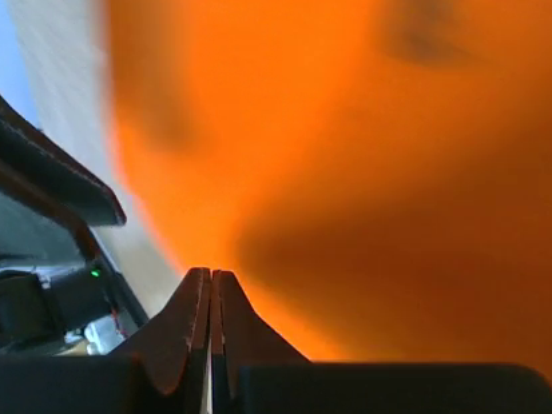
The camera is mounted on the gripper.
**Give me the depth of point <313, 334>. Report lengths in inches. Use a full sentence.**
Point <313, 334> has a depth from the camera of 7.6 inches.

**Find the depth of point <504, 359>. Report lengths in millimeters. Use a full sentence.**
From where the picture was taken, point <504, 359> is about 121 millimeters away.

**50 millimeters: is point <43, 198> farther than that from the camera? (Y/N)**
Y.

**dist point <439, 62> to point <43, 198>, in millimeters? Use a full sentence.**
The actual distance between point <439, 62> and point <43, 198> is close to 99 millimeters.

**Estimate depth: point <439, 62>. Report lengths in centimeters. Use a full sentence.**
The range from the camera to point <439, 62> is 10.9 centimeters.

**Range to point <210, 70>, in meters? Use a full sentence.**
The estimated depth of point <210, 70> from the camera is 0.194 meters.

